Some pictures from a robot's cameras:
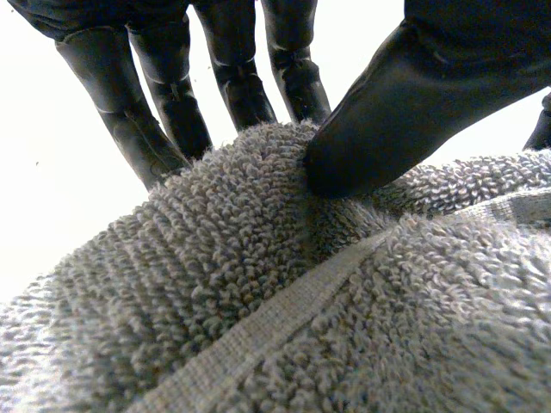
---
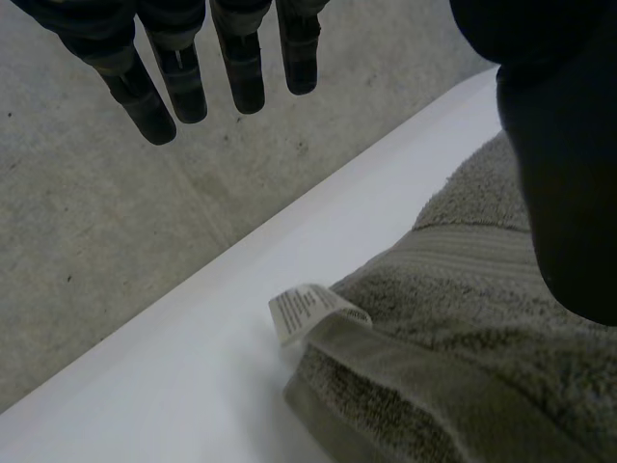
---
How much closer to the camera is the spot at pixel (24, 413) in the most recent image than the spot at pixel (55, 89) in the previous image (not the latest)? 0.100 meters
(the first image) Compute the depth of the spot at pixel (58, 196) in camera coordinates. 0.583 meters
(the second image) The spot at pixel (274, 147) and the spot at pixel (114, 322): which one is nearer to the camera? the spot at pixel (114, 322)
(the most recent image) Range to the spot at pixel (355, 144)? 0.735 meters
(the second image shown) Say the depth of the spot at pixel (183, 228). 0.596 meters
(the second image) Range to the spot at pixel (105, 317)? 0.550 meters
